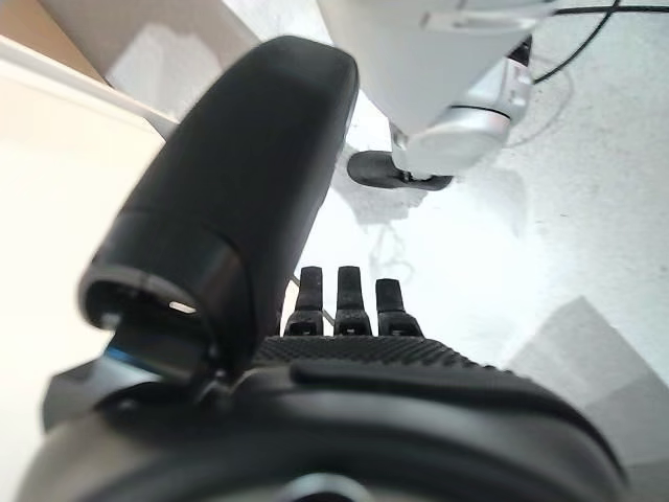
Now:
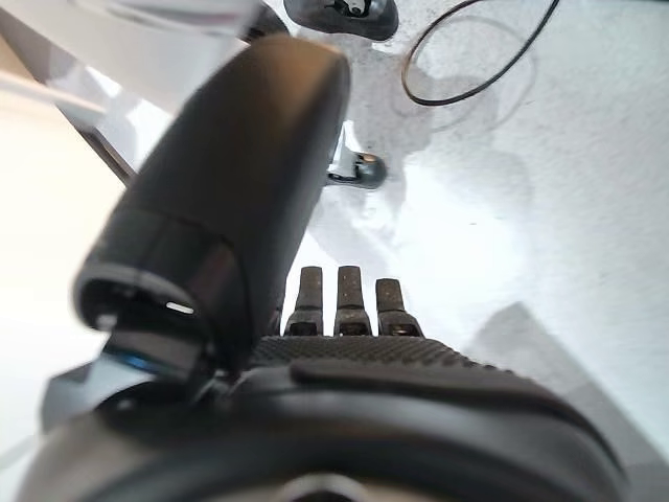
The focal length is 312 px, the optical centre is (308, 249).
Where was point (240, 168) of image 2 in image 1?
on the gripper
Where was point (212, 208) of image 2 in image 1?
on the gripper
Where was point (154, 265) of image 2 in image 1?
on the gripper
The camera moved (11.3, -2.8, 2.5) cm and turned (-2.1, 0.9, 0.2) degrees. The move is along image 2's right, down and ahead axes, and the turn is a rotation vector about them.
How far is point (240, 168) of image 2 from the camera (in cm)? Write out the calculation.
Match in image 1: it moves with the camera, so can't triangulate
Depth ≈ 5.8 cm
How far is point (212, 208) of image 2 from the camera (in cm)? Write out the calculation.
Match in image 1: it moves with the camera, so can't triangulate
Depth ≈ 5.4 cm
